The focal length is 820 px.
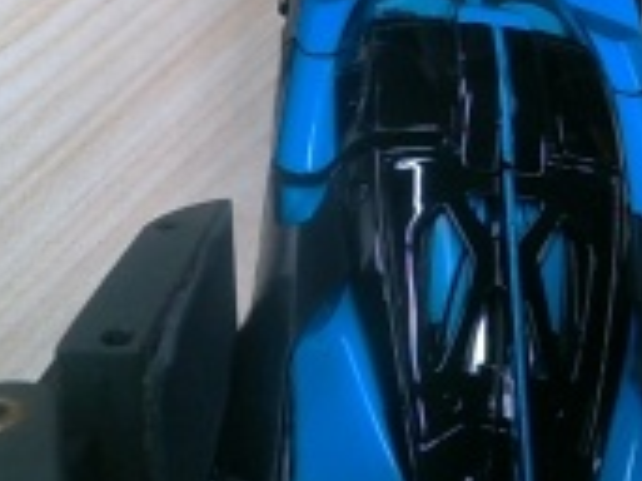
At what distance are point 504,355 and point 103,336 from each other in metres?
0.05

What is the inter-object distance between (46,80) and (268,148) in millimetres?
44

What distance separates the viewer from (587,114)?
12.0cm

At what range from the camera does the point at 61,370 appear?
2.74 inches

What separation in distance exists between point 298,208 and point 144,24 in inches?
3.08

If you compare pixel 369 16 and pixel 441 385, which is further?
pixel 369 16

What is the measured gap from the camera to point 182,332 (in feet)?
0.25

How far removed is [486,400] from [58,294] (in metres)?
0.07

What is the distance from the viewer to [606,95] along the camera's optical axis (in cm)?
12.5

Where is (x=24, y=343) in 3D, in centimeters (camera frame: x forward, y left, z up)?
(13.0, 4.6, -1.6)

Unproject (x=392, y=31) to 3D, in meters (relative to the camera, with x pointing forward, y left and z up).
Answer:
(0.126, -0.011, 0.033)

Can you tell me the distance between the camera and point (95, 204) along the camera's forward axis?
0.472ft

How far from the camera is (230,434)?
0.09 metres

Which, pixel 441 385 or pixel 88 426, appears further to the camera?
pixel 441 385

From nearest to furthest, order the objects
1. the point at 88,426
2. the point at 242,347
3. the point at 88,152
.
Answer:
the point at 88,426 → the point at 242,347 → the point at 88,152

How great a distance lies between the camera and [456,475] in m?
0.10

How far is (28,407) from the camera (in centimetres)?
6.8

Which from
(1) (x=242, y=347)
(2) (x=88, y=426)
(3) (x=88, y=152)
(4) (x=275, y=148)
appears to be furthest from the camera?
(3) (x=88, y=152)

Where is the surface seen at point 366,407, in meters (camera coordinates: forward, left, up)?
(0.100, -0.006, -0.020)

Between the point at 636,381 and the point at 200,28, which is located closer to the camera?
the point at 636,381

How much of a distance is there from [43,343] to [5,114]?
0.05m

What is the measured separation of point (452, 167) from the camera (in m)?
0.11

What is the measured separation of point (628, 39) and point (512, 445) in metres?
0.08
